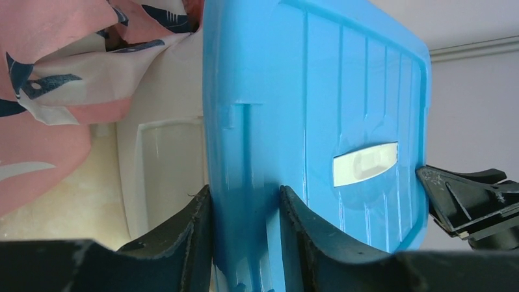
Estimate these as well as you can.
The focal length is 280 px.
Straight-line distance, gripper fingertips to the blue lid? 8 cm.
